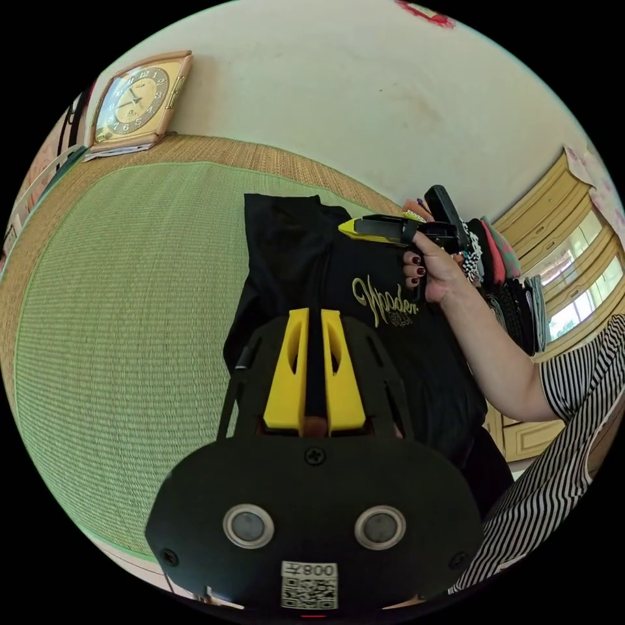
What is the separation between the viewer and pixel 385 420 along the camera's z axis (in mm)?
61

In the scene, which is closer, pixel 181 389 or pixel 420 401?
pixel 181 389

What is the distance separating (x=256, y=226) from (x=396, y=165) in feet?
2.491

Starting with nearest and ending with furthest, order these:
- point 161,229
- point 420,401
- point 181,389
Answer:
point 181,389 → point 161,229 → point 420,401

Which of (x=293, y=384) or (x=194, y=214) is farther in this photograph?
(x=194, y=214)

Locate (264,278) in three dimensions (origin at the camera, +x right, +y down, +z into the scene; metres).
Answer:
(-0.065, -0.052, 0.224)

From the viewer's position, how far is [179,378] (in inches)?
5.78

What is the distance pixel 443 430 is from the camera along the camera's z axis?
26.0 centimetres

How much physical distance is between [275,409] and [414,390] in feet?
0.936

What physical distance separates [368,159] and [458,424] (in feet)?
3.003

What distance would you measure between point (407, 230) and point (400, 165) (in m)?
0.705

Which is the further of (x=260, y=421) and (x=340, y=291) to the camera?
(x=340, y=291)

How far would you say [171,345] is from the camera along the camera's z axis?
15.7 cm

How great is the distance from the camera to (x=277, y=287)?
0.736ft

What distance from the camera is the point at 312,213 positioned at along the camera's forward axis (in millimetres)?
346

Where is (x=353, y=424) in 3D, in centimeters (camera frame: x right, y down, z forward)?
(1.4, 3.9, 6.1)

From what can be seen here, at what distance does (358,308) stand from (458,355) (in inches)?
12.64

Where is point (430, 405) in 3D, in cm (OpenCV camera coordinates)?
(20.7, 15.5, 27.2)

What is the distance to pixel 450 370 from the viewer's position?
33.8cm

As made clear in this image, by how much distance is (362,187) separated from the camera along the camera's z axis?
0.635 meters

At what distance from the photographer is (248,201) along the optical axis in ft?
0.933

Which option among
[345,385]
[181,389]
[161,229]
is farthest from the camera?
[161,229]

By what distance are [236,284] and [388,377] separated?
211mm
